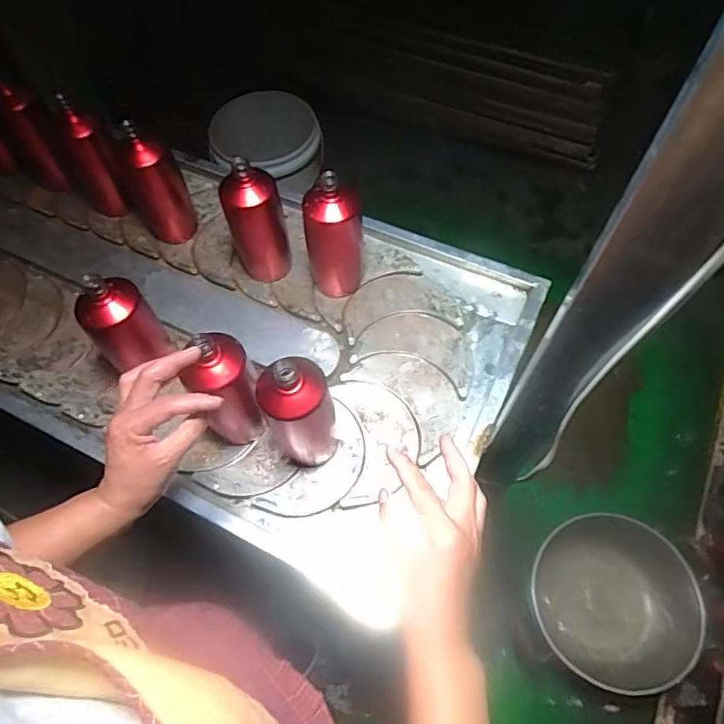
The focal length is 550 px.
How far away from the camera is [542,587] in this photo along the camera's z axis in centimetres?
124.6

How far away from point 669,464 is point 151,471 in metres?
1.462

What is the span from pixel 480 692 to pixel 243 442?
1.528 feet

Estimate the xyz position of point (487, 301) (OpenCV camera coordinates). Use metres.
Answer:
(0.198, -0.095, 0.875)

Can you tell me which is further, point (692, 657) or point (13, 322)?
point (692, 657)

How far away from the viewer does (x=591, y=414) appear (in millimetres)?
1490

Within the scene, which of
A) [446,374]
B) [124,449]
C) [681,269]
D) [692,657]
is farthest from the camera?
[692,657]

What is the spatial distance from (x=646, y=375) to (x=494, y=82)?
979 mm

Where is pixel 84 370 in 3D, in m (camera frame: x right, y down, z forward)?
(-0.409, 0.012, 0.816)

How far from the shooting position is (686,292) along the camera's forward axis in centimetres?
35.8

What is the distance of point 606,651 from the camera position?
3.734ft

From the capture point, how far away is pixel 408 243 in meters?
0.913

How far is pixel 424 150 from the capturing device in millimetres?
1850

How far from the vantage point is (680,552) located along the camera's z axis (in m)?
1.157

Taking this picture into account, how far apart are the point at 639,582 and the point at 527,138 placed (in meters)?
1.347

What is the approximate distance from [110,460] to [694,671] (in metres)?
1.191

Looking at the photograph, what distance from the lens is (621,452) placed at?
1.523 metres

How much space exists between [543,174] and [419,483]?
1718 mm

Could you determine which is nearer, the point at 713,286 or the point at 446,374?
the point at 446,374

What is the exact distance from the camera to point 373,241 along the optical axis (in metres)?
0.917

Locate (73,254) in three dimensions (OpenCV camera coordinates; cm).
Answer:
(-46.2, -17.3, 88.7)

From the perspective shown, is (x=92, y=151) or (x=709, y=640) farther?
(x=709, y=640)

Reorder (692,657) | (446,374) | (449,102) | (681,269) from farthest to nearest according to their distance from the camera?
(449,102), (692,657), (446,374), (681,269)
